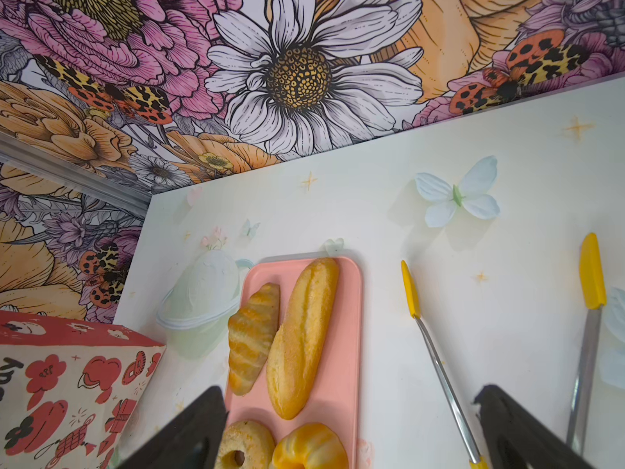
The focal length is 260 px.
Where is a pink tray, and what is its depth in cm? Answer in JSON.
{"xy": [331, 407], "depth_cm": 33.5}
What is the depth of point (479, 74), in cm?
33.3
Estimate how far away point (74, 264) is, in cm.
62.3
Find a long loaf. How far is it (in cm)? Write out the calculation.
Pixel: (295, 354)
Endpoints: (278, 330), (323, 343)
Size in pixels = sqrt((323 - 278)^2 + (343 - 330)^2) = 47 px
Physical size: about 6.5 cm
Depth = focal length * physical size / size in pixels = 260 * 6.5 / 47 = 36.0 cm
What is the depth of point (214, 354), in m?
0.46
